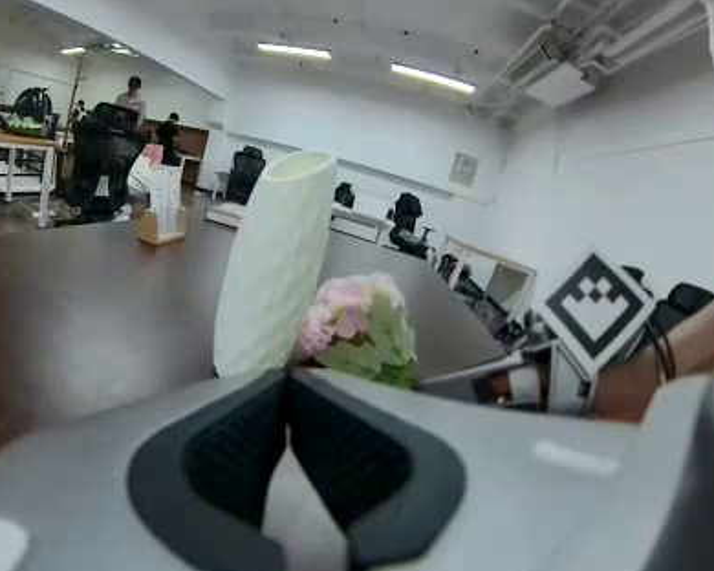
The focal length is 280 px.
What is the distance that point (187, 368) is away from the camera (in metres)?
0.212

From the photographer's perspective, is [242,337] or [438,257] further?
[438,257]

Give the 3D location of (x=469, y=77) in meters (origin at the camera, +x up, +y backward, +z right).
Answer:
(2.962, -3.466, 1.880)

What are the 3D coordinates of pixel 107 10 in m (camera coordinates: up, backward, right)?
(3.060, -1.261, -2.613)

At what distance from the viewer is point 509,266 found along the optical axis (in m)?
3.156

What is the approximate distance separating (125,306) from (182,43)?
4885 millimetres

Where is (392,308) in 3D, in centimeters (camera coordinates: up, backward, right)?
(-2.2, -27.4, 3.4)

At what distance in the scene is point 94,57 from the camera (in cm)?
263.7

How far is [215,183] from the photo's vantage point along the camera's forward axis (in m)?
4.559

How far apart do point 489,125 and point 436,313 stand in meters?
5.291

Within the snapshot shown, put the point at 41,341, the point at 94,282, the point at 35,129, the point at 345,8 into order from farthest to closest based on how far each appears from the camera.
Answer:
the point at 345,8 > the point at 35,129 > the point at 94,282 > the point at 41,341

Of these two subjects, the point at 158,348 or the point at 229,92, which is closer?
the point at 158,348

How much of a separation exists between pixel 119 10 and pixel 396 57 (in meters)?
3.948

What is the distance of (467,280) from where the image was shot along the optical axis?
4322mm

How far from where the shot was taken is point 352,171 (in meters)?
4.770

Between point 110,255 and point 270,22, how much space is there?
4.891m

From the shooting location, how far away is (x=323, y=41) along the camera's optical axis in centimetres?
317.1

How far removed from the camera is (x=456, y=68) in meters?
3.280

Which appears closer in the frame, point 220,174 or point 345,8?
point 345,8

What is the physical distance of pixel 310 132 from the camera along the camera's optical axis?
4.499 metres

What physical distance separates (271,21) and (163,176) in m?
4.719

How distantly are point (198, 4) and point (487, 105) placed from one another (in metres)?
5.046

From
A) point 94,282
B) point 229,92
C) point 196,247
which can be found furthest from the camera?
point 229,92
